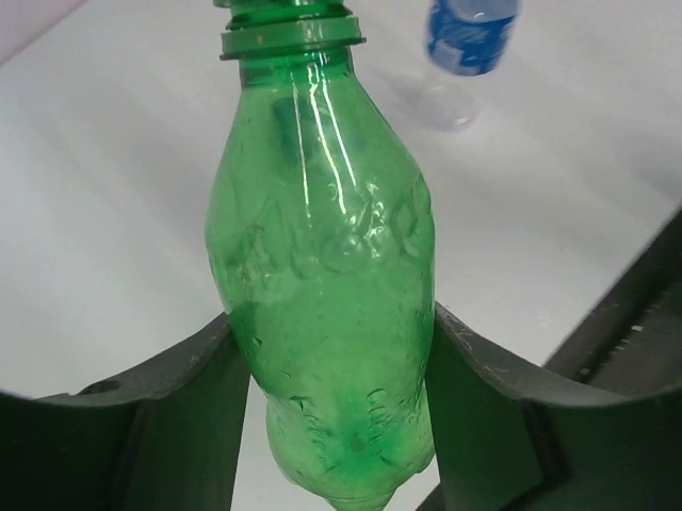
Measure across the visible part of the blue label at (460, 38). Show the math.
Actual span ≈ 6.0 cm
Endpoints: (430, 32), (503, 49)
Apparent span = sqrt((503 - 430)^2 + (49 - 32)^2) = 75 px
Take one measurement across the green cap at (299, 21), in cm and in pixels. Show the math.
Actual span ≈ 2.9 cm
Endpoints: (227, 29), (353, 16)
Apparent span = sqrt((353 - 227)^2 + (29 - 16)^2) = 127 px
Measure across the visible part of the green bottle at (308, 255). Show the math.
Actual span ≈ 5.9 cm
Endpoints: (210, 255), (433, 255)
Apparent span = 433 - 210 = 223 px
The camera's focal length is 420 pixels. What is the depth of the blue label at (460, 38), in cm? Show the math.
Distance = focal length * actual span / apparent span = 420 * 6.0 / 75 = 33.6 cm
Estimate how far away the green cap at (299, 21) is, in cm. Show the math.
Distance = focal length * actual span / apparent span = 420 * 2.9 / 127 = 9.6 cm
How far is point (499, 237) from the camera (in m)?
0.407
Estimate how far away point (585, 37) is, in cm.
46.4
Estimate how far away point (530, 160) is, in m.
0.427
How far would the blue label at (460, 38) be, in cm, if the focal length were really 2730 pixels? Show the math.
Distance = focal length * actual span / apparent span = 2730 * 6.0 / 75 = 218.4 cm
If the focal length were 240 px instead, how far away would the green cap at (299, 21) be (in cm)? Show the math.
Distance = focal length * actual span / apparent span = 240 * 2.9 / 127 = 5.5 cm
